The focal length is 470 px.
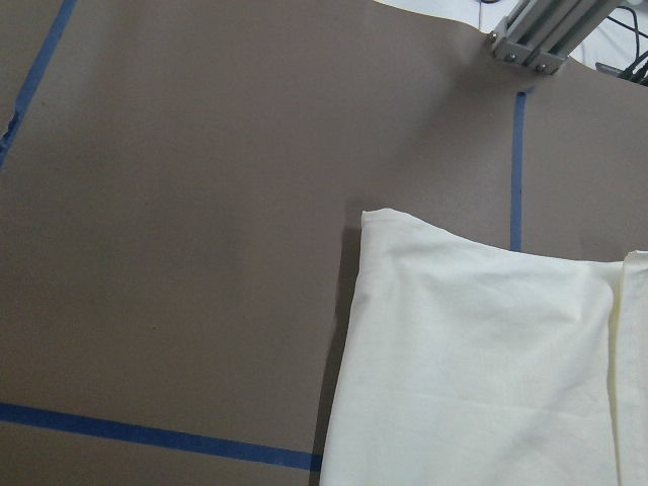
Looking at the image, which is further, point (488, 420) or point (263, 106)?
point (263, 106)

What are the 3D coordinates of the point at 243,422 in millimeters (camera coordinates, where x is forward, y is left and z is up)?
(306, 53, -115)

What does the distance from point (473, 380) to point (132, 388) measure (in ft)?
0.774

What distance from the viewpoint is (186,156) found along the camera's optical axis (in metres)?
0.358

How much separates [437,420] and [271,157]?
231 millimetres

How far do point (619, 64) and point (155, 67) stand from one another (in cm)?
59.3

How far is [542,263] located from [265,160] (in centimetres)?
24.3

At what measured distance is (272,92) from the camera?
15.43 inches

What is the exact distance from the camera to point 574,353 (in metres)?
0.370

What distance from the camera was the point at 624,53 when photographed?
2.074ft

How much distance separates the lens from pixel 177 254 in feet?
1.093

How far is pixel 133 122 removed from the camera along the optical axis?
358 mm

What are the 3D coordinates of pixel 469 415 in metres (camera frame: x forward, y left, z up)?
(0.335, -0.103, -0.121)

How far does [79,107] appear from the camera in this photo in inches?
13.89

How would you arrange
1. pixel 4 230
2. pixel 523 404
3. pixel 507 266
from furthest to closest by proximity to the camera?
pixel 507 266
pixel 523 404
pixel 4 230

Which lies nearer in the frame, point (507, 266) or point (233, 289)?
point (233, 289)

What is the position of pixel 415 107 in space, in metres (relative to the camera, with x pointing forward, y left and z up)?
(0.418, -0.081, 0.122)

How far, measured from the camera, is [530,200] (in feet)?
1.350

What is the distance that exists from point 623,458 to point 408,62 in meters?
0.367

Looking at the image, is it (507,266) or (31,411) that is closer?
(31,411)

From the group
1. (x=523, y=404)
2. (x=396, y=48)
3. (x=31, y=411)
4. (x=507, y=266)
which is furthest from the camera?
(x=396, y=48)

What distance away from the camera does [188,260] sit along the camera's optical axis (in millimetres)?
334

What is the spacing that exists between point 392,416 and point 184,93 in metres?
0.290
